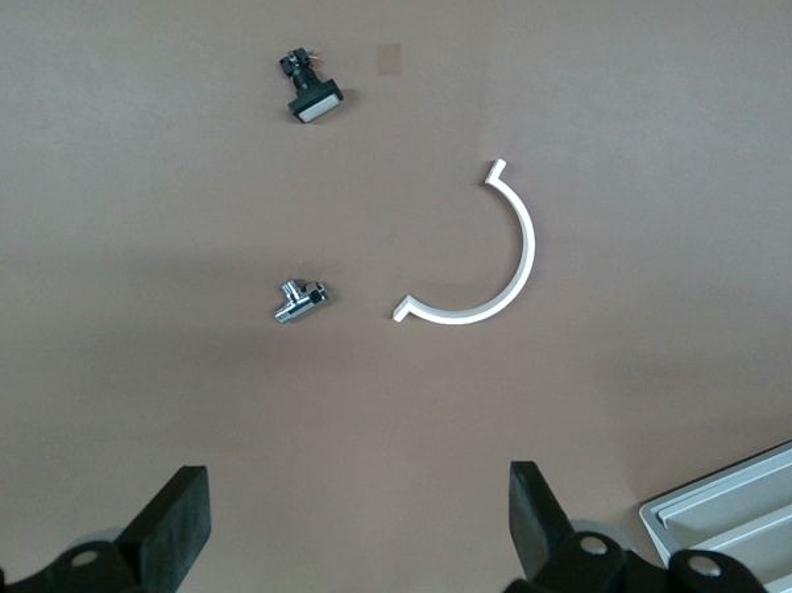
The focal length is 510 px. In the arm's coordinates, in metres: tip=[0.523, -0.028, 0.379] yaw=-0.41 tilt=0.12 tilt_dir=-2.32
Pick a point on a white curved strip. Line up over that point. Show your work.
White curved strip: pixel (409, 306)
Spot straight below the gripper: (398, 268)
Offset right in the picture ~ 0.011 m
Offset up in the picture ~ -0.038 m
Picture right, in the arm's axes = (cos(yaw), sin(yaw)) = (cos(-0.41), sin(-0.41)) = (0.917, -0.399)
Picture up, in the arm's axes = (-sin(yaw), cos(yaw)) = (0.399, 0.917)
Move = offset right * picture right + offset up * picture up = 0.011 * (0.917, -0.399) + (-0.038) * (0.399, 0.917) = (-0.005, -0.039) m
Target = tip + move = (0.523, -0.028) + (-0.005, -0.039) = (0.518, -0.067) m
Distance to move = sqrt((-0.005)**2 + (-0.039)**2) = 0.039 m
Lined up to begin with (within 0.02 m)? 0.039 >= 0.02, so no
